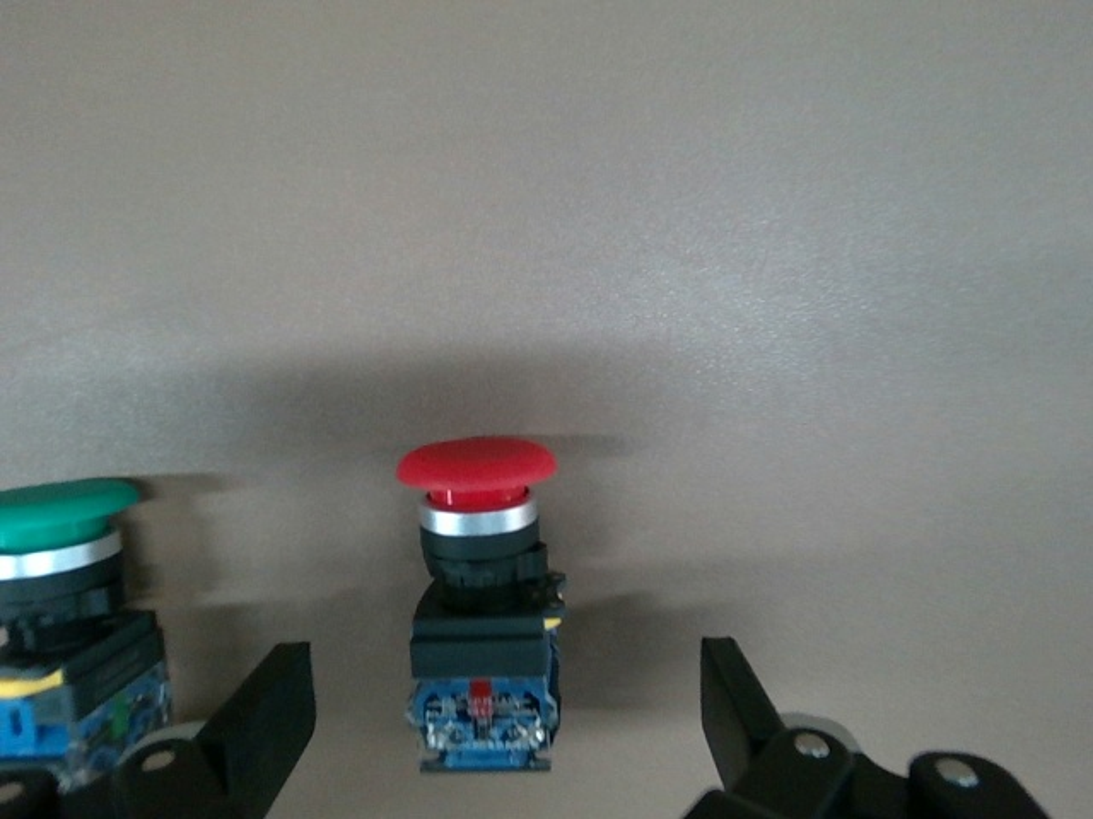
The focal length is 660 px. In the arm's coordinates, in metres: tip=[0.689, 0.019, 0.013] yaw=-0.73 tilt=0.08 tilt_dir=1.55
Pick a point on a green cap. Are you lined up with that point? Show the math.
Green cap: at (52, 516)
Going straight down, the gripper lands at: (506, 652)
Offset right in the image ~ -0.109 m
Offset up in the image ~ 0.037 m
Image right, in the arm's axes = (cos(yaw), sin(yaw)) = (cos(-0.73), sin(-0.73)) = (0.745, -0.667)
Image up, in the arm's axes = (-sin(yaw), cos(yaw)) = (0.667, 0.745)
Move = offset right * image right + offset up * image up = -0.109 * (0.745, -0.667) + 0.037 * (0.667, 0.745) = (-0.057, 0.100) m
Target = tip + move = (0.689, 0.019) + (-0.057, 0.100) = (0.632, 0.119) m
Distance to move = sqrt((-0.057)**2 + 0.100**2) = 0.115 m
Lined up (within 0.02 m)? 0.115 >= 0.02, so no
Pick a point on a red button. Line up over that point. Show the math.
Red button: at (468, 473)
Going straight down, the gripper lands at: (506, 652)
Offset right in the image ~ -0.007 m
Offset up in the image ~ 0.046 m
Image right, in the arm's axes = (cos(yaw), sin(yaw)) = (cos(-0.73), sin(-0.73)) = (0.745, -0.667)
Image up, in the arm's axes = (-sin(yaw), cos(yaw)) = (0.667, 0.745)
Move = offset right * image right + offset up * image up = -0.007 * (0.745, -0.667) + 0.046 * (0.667, 0.745) = (0.025, 0.039) m
Target = tip + move = (0.689, 0.019) + (0.025, 0.039) = (0.714, 0.058) m
Distance to move = sqrt(0.025**2 + 0.039**2) = 0.046 m
Lined up to begin with (within 0.02 m)? 0.046 >= 0.02, so no
